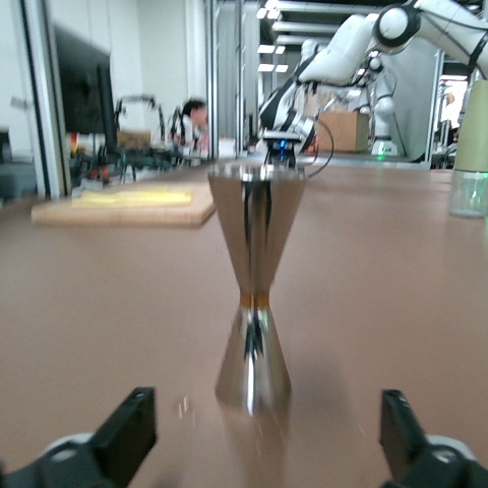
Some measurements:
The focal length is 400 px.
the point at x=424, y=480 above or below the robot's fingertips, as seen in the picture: below
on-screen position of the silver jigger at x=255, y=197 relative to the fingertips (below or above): above
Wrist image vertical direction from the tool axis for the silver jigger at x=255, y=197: up
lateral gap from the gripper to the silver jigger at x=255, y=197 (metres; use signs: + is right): -0.006
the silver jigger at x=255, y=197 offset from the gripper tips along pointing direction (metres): 0.007
